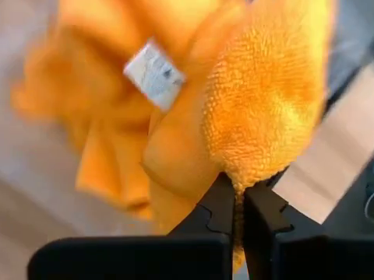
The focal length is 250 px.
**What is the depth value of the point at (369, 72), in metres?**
0.33 metres.

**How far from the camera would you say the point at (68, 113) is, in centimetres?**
29 centimetres.

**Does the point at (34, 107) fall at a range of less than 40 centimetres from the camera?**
Yes.

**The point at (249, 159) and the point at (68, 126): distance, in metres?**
0.27 metres.

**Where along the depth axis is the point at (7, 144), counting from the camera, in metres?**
0.32 metres.

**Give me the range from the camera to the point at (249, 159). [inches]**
4 inches.

